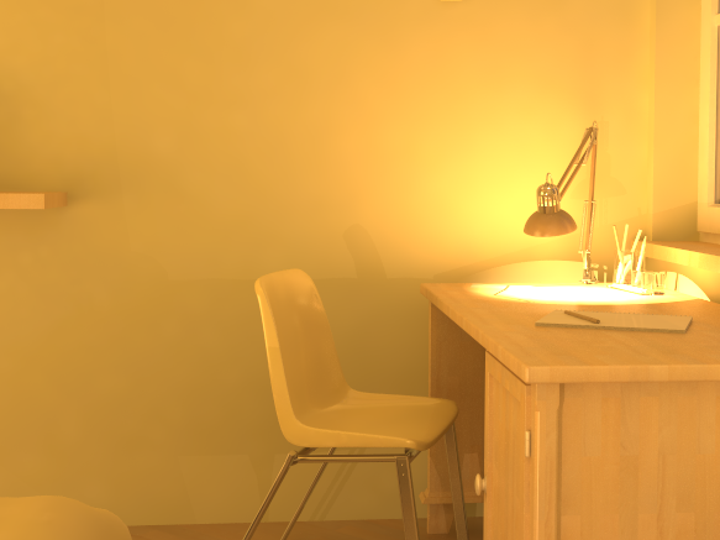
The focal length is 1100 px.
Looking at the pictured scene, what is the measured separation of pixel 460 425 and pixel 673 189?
951 millimetres

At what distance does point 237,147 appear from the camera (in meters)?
3.20

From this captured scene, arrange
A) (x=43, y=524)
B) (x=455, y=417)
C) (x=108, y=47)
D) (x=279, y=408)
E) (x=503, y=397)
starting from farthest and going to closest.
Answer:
(x=108, y=47) > (x=455, y=417) > (x=279, y=408) > (x=503, y=397) > (x=43, y=524)

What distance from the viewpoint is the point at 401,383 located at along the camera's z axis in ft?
10.8

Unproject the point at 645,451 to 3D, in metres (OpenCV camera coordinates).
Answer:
(0.48, 0.31, 1.84)

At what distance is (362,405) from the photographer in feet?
9.53

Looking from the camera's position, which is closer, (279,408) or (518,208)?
(279,408)

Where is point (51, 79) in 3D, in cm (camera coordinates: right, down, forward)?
(-88, -54, 314)

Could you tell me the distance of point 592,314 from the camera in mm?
2371

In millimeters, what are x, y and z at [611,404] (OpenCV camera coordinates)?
(423, 226, 1833)

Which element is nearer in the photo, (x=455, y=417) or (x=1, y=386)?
(x=455, y=417)

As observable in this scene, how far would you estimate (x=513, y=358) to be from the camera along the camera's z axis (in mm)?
1872

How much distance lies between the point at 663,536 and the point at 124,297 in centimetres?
184

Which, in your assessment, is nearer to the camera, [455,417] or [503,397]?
[503,397]

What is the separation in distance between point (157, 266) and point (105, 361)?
313 mm

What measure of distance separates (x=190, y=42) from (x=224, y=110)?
0.22m

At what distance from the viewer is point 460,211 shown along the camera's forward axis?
326cm

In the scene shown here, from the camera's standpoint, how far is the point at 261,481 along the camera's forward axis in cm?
328

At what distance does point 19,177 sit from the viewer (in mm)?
3161

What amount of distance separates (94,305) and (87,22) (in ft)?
2.66

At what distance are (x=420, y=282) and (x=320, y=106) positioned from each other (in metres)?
0.60

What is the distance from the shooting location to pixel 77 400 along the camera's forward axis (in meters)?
3.23

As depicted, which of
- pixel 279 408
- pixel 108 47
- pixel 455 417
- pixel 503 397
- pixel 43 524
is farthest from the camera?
pixel 108 47
